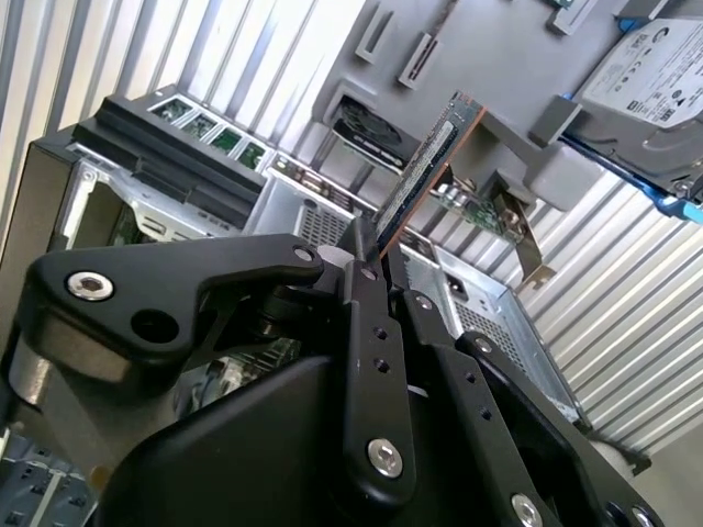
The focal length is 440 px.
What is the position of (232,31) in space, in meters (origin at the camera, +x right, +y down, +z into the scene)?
(-0.086, -0.169, 0.316)

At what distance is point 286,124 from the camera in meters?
0.349

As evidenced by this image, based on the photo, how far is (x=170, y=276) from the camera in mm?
78

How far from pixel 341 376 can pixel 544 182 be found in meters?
0.192

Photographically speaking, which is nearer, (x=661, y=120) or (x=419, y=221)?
(x=661, y=120)

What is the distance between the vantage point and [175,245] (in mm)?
86

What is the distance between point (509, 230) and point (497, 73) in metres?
0.120

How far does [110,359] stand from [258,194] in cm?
18.6

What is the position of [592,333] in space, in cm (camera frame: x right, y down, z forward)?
(25.8, 7.5, 46.0)

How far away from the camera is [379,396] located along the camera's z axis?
0.243 ft

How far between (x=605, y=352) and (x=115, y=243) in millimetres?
514

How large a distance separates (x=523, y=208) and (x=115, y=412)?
333mm

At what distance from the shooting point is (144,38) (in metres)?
0.318

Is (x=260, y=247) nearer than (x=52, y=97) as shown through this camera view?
Yes

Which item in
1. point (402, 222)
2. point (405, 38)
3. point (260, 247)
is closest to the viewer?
point (260, 247)

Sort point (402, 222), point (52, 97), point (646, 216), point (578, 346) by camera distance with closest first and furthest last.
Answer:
point (402, 222) < point (52, 97) < point (646, 216) < point (578, 346)

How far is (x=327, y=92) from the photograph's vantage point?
332 mm

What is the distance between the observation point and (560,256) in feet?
1.357

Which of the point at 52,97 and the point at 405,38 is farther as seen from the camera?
the point at 52,97

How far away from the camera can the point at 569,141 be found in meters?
0.317

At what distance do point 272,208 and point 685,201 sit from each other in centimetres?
22.5

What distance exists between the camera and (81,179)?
0.204 metres

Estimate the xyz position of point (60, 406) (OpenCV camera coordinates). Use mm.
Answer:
(-45, 23, 67)
